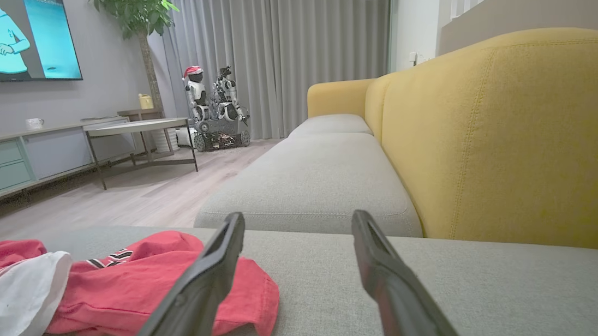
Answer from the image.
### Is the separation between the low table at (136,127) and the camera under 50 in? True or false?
False

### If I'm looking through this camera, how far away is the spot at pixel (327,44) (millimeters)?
About 3532 mm from the camera.

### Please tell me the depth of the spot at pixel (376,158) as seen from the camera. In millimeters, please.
About 1005 mm from the camera.

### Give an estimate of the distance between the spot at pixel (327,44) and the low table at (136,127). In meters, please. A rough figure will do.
approx 2.51 m

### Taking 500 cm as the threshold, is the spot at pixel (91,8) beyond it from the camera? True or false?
False

